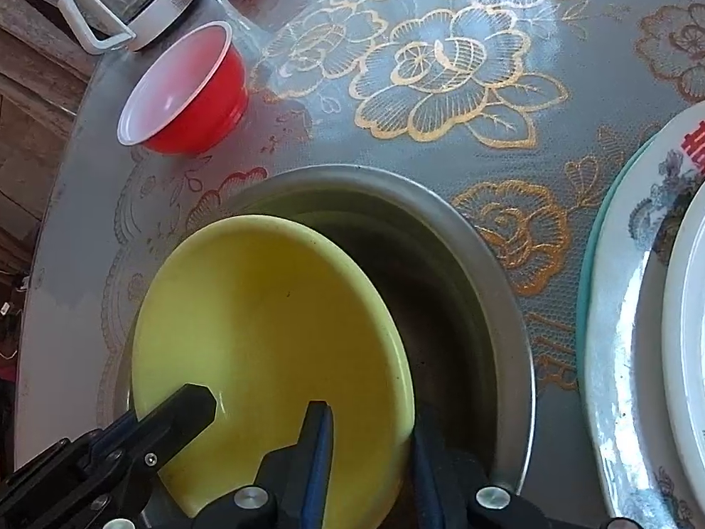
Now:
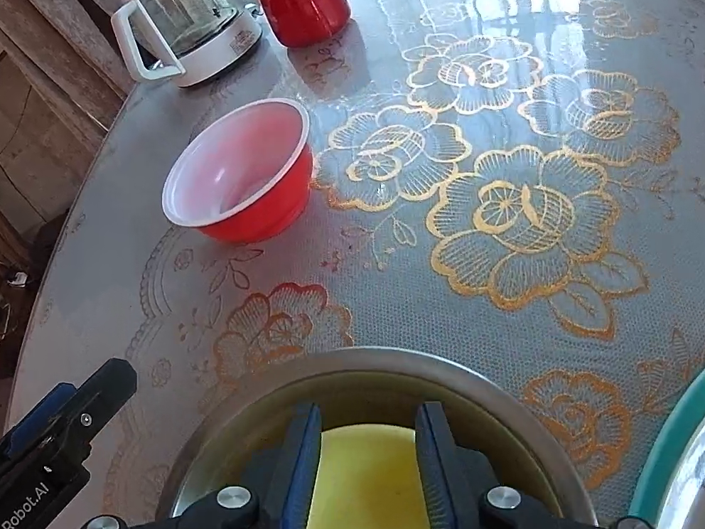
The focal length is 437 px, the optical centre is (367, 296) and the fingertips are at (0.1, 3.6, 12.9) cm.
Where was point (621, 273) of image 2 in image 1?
[538, 91]
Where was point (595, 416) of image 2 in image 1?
[528, 218]
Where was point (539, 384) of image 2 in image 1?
[465, 199]
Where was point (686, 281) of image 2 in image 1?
[609, 87]
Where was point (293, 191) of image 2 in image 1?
[227, 92]
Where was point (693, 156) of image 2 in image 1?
out of view
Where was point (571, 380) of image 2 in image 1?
[498, 190]
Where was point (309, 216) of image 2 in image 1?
[249, 117]
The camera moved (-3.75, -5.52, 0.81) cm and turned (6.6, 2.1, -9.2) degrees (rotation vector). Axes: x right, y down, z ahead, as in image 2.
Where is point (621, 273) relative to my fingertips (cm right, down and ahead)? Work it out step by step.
Same point in image 1: (538, 91)
Lens distortion: too large to triangulate
Depth by eye ≈ 19.7 cm
Right of the camera ≈ 13.0 cm
Down from the camera ≈ -1.2 cm
From the fingertips = (right, down, depth) − fingertips = (13.0, -1.2, 19.7) − (0.1, 3.6, 12.9) = (12.9, -4.8, 6.8) cm
Between the fingers? no
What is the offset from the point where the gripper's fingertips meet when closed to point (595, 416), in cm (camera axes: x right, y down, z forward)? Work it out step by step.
Same point in image 1: (528, 218)
Lens distortion: too large to triangulate
Depth by eye ≈ 17.2 cm
Right of the camera ≈ 10.2 cm
Down from the camera ≈ 5.4 cm
From the fingertips = (right, down, depth) − fingertips = (10.2, 5.4, 17.2) − (0.1, 3.6, 12.9) = (10.1, 1.8, 4.3) cm
Between the fingers? no
